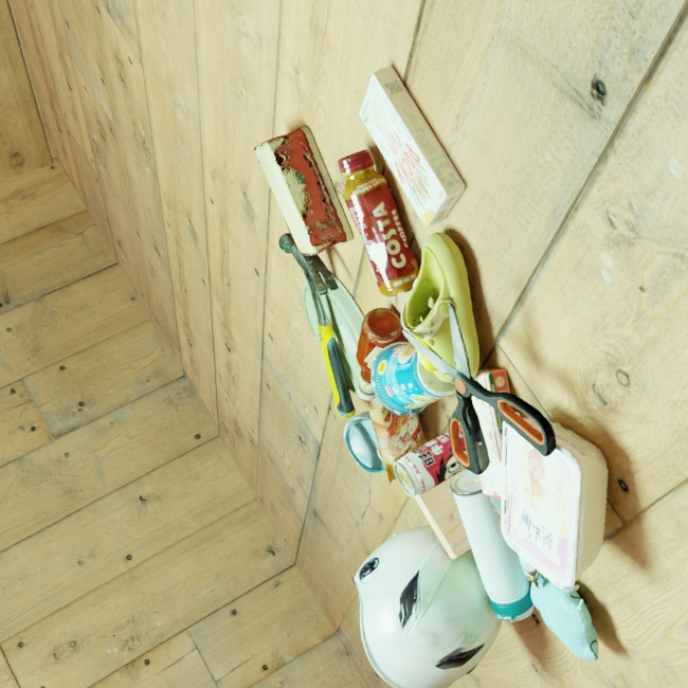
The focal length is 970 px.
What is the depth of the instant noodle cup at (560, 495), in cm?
105.9
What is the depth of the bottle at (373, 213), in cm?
117.9
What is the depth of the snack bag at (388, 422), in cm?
138.6
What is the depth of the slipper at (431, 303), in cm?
112.1
